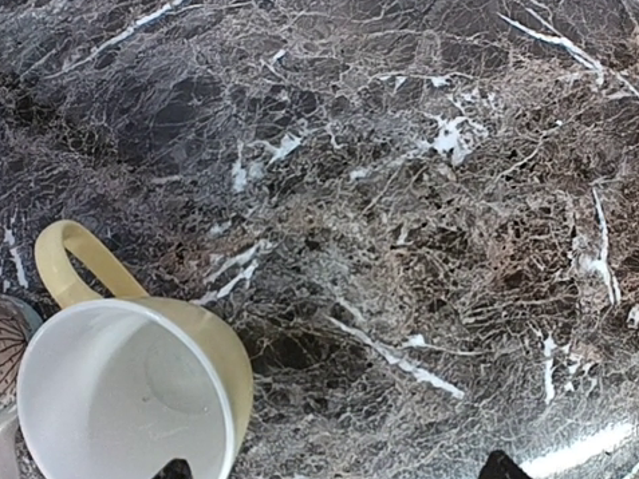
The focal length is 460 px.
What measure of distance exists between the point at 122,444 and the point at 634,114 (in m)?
0.348

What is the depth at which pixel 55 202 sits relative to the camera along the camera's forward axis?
241 mm

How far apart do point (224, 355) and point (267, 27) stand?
189 millimetres

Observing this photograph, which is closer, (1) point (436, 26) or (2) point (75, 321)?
(2) point (75, 321)

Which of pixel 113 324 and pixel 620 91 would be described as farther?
pixel 620 91

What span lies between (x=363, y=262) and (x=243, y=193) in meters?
0.073

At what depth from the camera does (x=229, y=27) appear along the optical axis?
25.0cm

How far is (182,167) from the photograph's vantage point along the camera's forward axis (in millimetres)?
242

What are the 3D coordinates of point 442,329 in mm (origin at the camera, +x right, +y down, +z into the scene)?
(65, 48, 235)

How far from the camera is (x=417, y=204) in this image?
240mm

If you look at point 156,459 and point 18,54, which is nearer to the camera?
point 156,459

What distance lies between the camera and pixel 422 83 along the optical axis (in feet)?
0.809

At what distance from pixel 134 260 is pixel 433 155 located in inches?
6.80

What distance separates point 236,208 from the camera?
24.0cm

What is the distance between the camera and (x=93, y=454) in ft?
0.506

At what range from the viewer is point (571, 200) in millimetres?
241

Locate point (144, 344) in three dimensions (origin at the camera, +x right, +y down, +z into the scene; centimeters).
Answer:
(-9.1, 5.4, 22.3)

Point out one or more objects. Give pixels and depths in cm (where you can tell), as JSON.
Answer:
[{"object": "beige mug", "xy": [221, 351]}, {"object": "yellow mug", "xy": [131, 412], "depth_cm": 20.0}]
